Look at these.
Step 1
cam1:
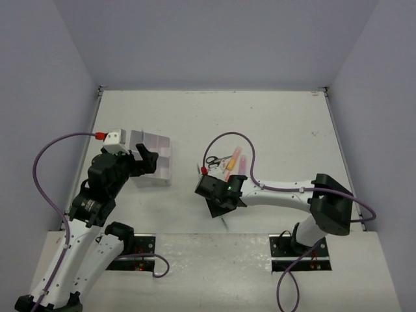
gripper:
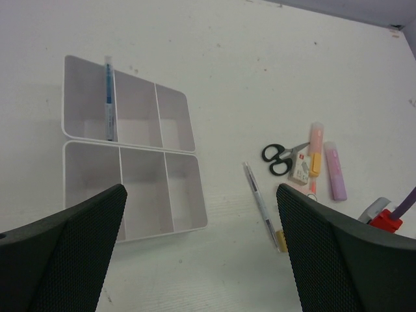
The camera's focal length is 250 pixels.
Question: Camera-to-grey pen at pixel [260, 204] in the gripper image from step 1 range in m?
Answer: approximately 0.411 m

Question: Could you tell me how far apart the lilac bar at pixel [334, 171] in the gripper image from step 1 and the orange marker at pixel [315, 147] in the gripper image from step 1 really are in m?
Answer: approximately 0.057 m

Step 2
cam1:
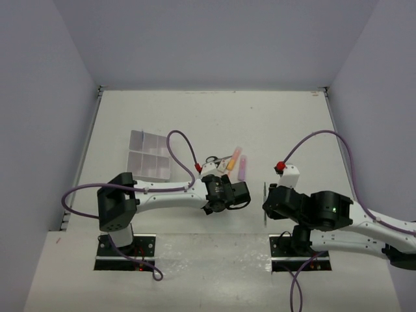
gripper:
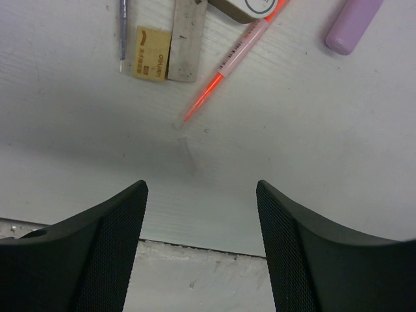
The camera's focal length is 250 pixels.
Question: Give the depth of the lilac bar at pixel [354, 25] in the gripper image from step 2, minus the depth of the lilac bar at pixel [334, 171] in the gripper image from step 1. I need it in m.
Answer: -0.290 m

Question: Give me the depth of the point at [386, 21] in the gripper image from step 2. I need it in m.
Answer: approximately 0.206 m

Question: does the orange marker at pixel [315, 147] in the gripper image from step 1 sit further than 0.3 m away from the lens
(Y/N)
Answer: Y

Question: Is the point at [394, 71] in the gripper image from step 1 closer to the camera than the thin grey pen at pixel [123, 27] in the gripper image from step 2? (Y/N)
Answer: N

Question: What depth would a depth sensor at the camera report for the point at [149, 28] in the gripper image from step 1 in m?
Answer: approximately 0.465 m

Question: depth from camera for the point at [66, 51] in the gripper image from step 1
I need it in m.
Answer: approximately 0.398 m

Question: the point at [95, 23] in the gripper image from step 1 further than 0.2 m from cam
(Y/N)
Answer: Y

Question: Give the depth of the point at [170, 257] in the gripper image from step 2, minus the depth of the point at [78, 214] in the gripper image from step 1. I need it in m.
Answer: 0.141 m

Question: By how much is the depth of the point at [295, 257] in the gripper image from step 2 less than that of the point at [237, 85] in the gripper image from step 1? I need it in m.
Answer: 0.399 m

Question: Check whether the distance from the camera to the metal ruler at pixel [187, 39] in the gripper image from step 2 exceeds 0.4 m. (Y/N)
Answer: N

